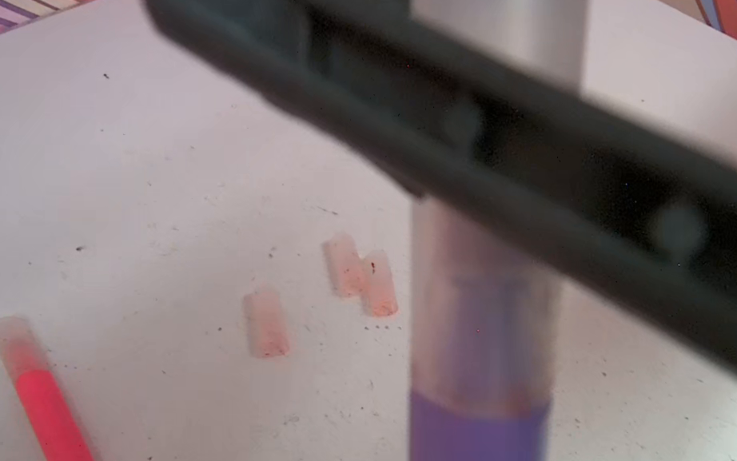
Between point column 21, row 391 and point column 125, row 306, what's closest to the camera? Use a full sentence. Of point column 21, row 391 and point column 125, row 306, the lower depth value goes to point column 21, row 391.
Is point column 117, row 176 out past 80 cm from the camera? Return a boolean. False
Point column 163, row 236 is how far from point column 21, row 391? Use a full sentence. In the real scene, point column 21, row 391 and point column 163, row 236 are separated by 10.9 cm, point to point.
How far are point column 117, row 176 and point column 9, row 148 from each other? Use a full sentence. The real-world distance between point column 117, row 176 and point column 9, row 148 is approximately 7.4 cm.
